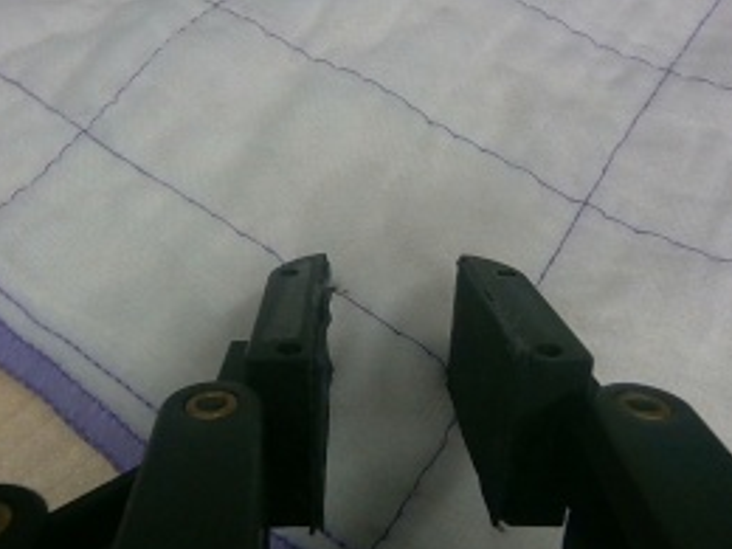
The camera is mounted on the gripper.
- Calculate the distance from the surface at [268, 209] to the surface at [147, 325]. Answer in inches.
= 1.3
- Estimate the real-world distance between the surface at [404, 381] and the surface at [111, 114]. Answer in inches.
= 3.5
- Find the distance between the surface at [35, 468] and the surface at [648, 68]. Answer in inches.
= 6.2
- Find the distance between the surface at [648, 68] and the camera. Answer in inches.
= 5.9
